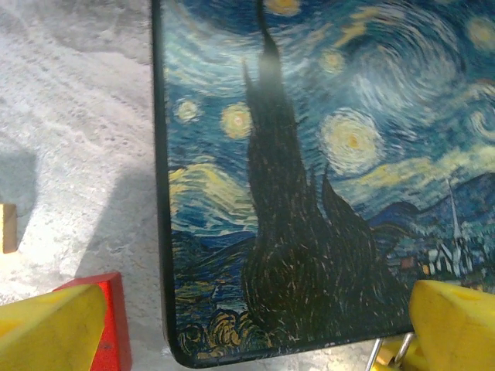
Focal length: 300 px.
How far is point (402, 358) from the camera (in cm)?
19.5
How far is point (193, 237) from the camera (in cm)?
12.2
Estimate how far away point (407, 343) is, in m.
0.20
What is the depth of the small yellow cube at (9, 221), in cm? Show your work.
Real span ~ 2.9 cm
Edges: (9, 203), (9, 253)
Span in the image = 253 - 203 = 50 px
Depth = focal length * real span / span in the image = 300 * 2.9 / 50 = 17.4 cm
